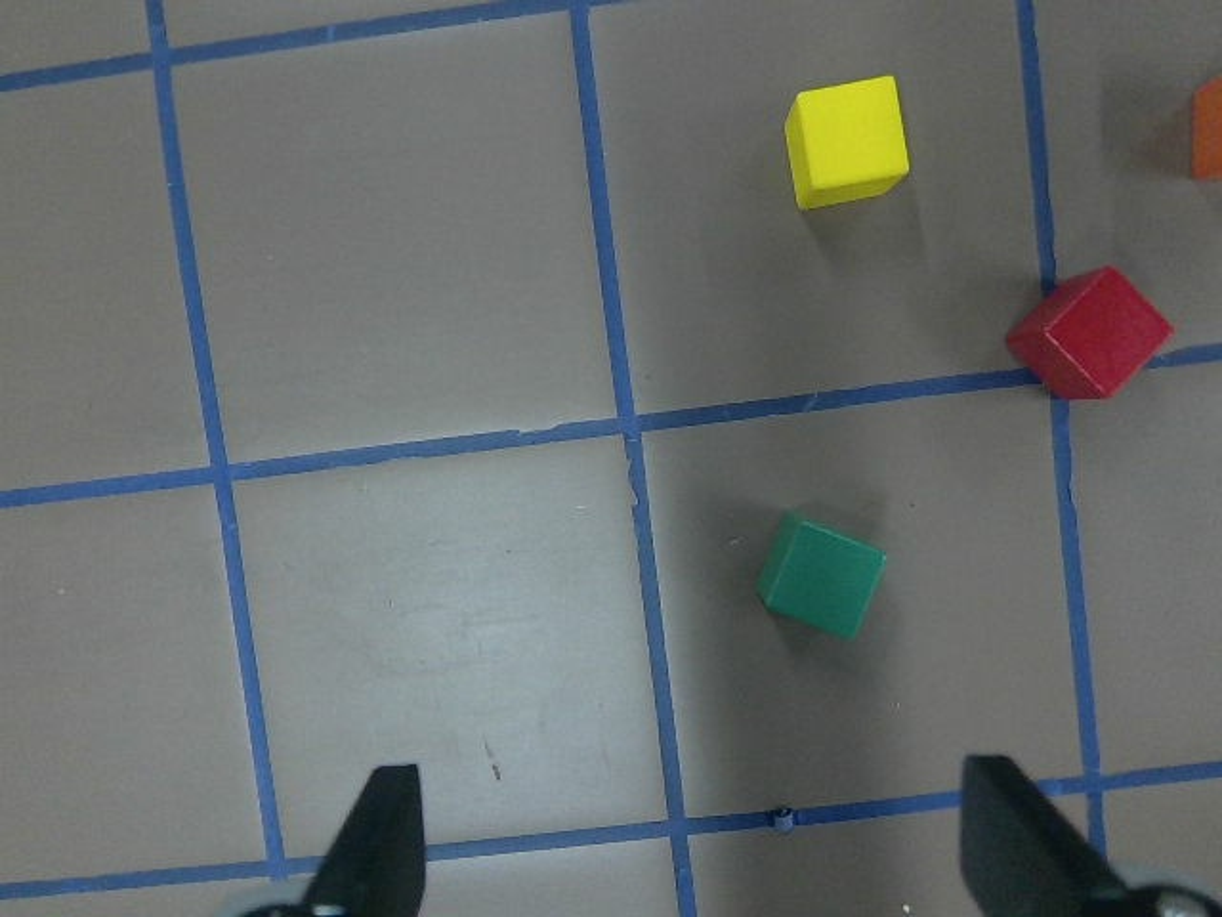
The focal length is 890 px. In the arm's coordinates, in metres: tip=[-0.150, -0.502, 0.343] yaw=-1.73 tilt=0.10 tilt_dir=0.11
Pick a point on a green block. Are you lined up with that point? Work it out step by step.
Green block: pixel (821, 577)
Where the gripper would land: (659, 550)
Gap right in the picture ≈ 0.082 m
Gap up in the picture ≈ -0.010 m
Picture right, in the arm's axes = (cos(yaw), sin(yaw)) = (cos(-1.73), sin(-1.73)) = (-0.159, -0.987)
Picture up, in the arm's axes = (-sin(yaw), cos(yaw)) = (0.987, -0.159)
Move = gap right · picture right + gap up · picture up = 0.082 · (-0.159, -0.987) + (-0.010) · (0.987, -0.159) = (-0.023, -0.079) m
Target = tip + move = (-0.150, -0.502) + (-0.023, -0.079) = (-0.173, -0.581) m
Distance to move = √((-0.023)² + (-0.079)²) = 0.082 m
Lined up (within 0.02 m)? 0.082 ≥ 0.02, so no
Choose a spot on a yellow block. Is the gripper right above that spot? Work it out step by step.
Yellow block: pixel (846, 144)
Where the gripper would land: (659, 550)
Gap right in the picture ≈ 0.097 m
Gap up in the picture ≈ 0.209 m
Picture right, in the arm's axes = (cos(yaw), sin(yaw)) = (cos(-1.73), sin(-1.73)) = (-0.159, -0.987)
Picture up, in the arm's axes = (-sin(yaw), cos(yaw)) = (0.987, -0.159)
Move = gap right · picture right + gap up · picture up = 0.097 · (-0.159, -0.987) + 0.209 · (0.987, -0.159) = (0.191, -0.129) m
Target = tip + move = (-0.150, -0.502) + (0.191, -0.129) = (0.041, -0.631) m
Distance to move = √(0.191² + (-0.129)²) = 0.230 m
Lined up (within 0.02 m)? 0.230 ≥ 0.02, so no
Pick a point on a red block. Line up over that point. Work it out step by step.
Red block: pixel (1089, 339)
Where the gripper would land: (659, 550)
Gap right in the picture ≈ 0.217 m
Gap up in the picture ≈ 0.109 m
Picture right, in the arm's axes = (cos(yaw), sin(yaw)) = (cos(-1.73), sin(-1.73)) = (-0.159, -0.987)
Picture up, in the arm's axes = (-sin(yaw), cos(yaw)) = (0.987, -0.159)
Move = gap right · picture right + gap up · picture up = 0.217 · (-0.159, -0.987) + 0.109 · (0.987, -0.159) = (0.073, -0.232) m
Target = tip + move = (-0.150, -0.502) + (0.073, -0.232) = (-0.077, -0.734) m
Distance to move = √(0.073² + (-0.232)²) = 0.243 m
Already lined up (within 0.02 m)? 0.243 ≥ 0.02, so no
